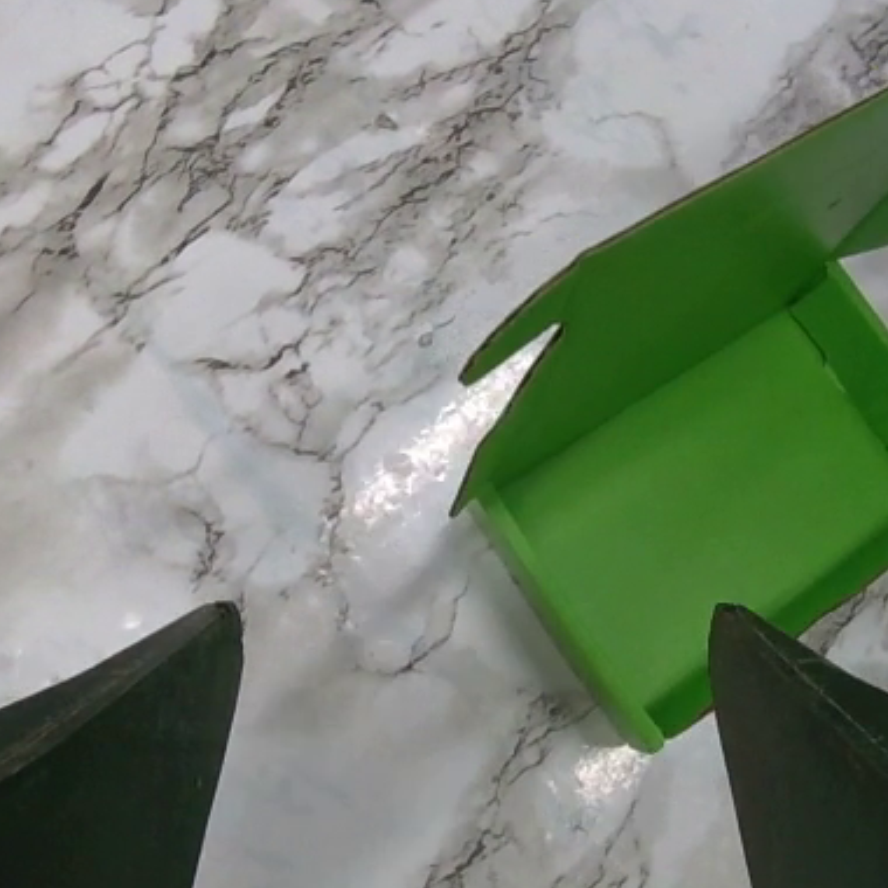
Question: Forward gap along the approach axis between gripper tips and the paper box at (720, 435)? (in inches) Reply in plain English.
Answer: The forward distance from the fingertips along the tool axis to the paper box at (720, 435) is 4.3 in.

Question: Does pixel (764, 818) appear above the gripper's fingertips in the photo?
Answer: No.

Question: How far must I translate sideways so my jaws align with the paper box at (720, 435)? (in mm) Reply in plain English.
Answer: With respect to the gripper tips, the lateral displacement of the paper box at (720, 435) is 68 mm right.

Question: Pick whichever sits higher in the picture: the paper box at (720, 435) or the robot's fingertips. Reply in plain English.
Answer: In the picture, the paper box at (720, 435) appears higher than the robot's fingertips.

